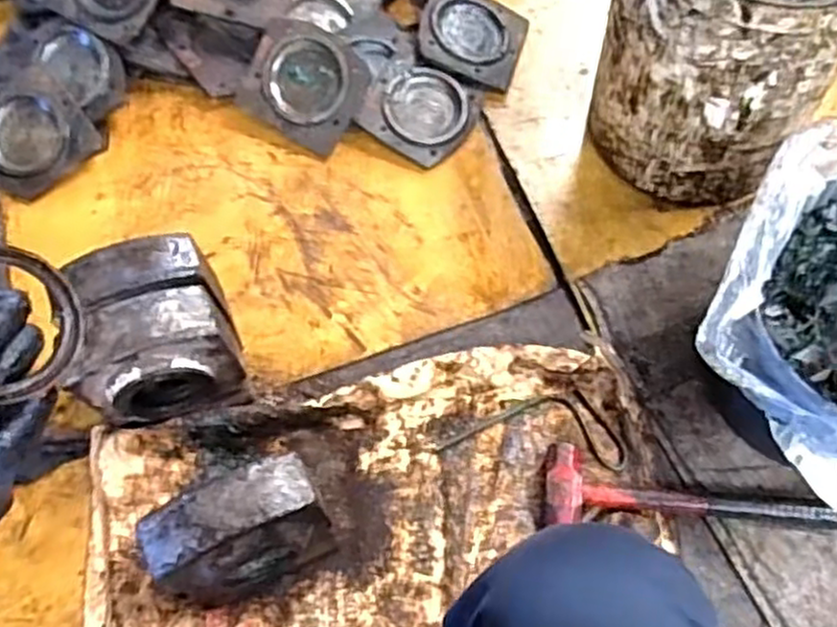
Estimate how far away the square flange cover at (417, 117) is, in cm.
97.9
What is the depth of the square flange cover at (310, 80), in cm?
96.8
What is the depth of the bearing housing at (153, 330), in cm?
76.3
